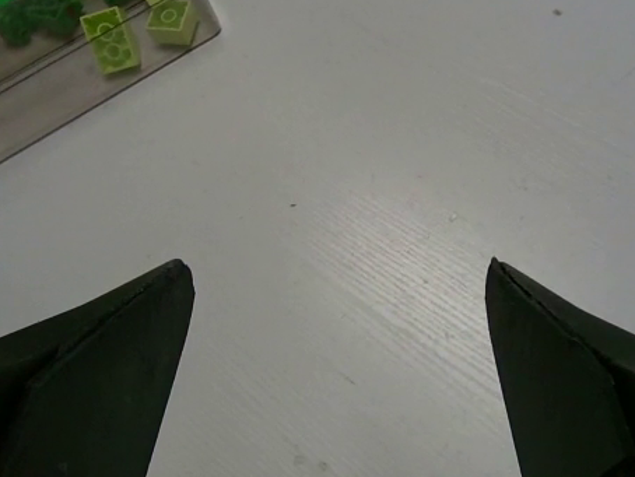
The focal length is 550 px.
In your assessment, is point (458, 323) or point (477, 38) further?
point (477, 38)

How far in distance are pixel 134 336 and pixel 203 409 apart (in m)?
0.264

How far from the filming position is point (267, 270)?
38.7 centimetres

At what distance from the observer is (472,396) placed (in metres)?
0.334

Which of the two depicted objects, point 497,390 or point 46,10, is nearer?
point 497,390

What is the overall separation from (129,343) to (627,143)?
0.372 meters

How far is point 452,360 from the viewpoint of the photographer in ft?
1.127

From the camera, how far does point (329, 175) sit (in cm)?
40.3

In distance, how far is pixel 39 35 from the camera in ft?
1.586

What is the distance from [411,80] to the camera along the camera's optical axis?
0.417 m

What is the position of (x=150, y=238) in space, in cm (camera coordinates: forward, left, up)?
(41.2, 12.2, 0.0)

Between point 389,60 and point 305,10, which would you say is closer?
point 389,60

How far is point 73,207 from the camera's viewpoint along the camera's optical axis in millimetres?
434

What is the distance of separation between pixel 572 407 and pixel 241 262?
0.319m

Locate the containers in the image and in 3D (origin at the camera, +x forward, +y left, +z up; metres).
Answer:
[67,108], at (0.466, 0.207, 0.108)

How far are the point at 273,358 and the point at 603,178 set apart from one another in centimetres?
25.7

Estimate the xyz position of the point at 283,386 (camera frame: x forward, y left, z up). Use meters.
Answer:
(0.358, 0.021, -0.095)

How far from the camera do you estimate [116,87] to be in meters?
0.464
